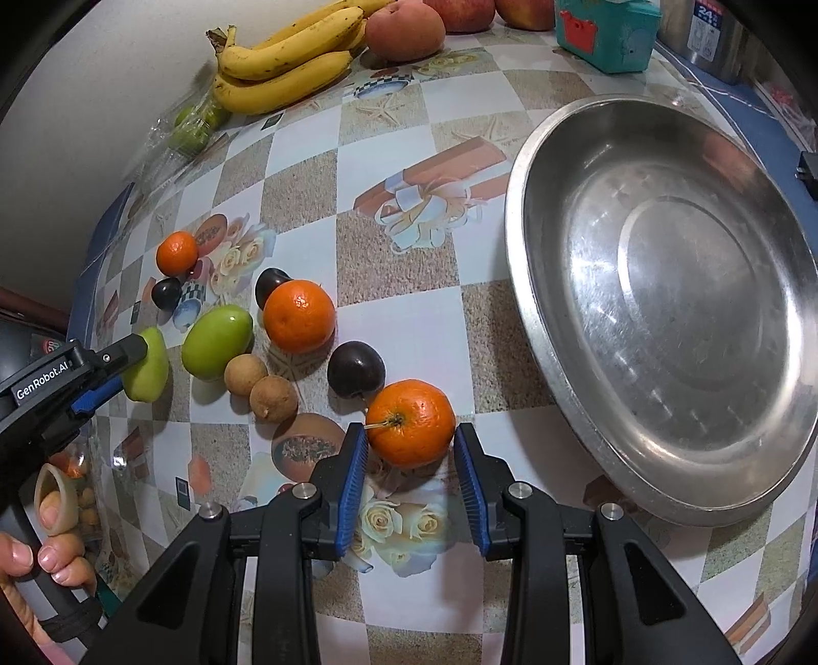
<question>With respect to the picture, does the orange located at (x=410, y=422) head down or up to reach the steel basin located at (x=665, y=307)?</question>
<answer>up</answer>
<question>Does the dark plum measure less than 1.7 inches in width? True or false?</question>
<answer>true</answer>
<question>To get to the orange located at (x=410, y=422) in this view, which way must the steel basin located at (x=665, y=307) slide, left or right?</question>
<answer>left</answer>
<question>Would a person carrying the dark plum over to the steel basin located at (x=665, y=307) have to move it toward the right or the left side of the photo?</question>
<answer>right</answer>
